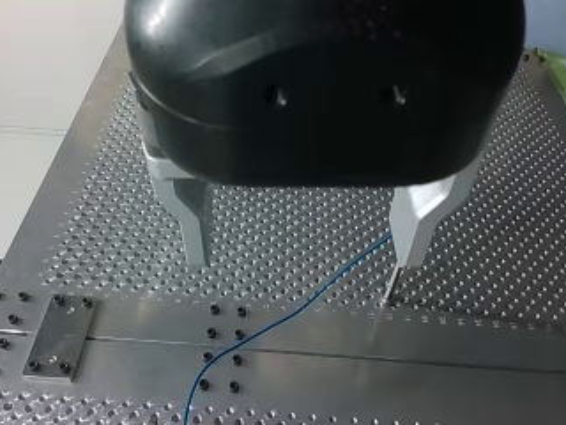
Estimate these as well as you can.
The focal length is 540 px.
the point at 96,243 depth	26 in
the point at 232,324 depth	23 in
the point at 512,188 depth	31 in
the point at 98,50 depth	64 in
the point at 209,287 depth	24 in
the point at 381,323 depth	24 in
